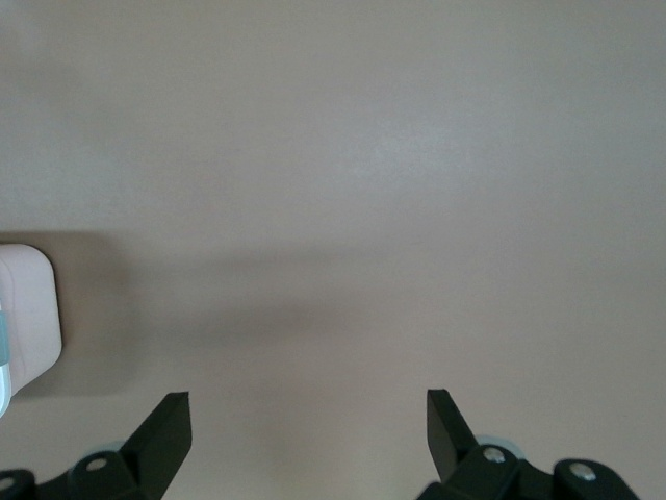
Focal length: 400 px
Question: please estimate depth for the surface at (248,143)
Measure in millimeters. Just the number.
Answer: 564

Question: How far away from the viewer does the surface at (122,443) sit in millimeters? Just the number.
Answer: 637

Question: What's the distance from my viewpoint to the surface at (610,481) in millimeters? Just the number.
Answer: 90

Question: Camera distance of the surface at (199,275) in millimeters? Just the number.
Answer: 594

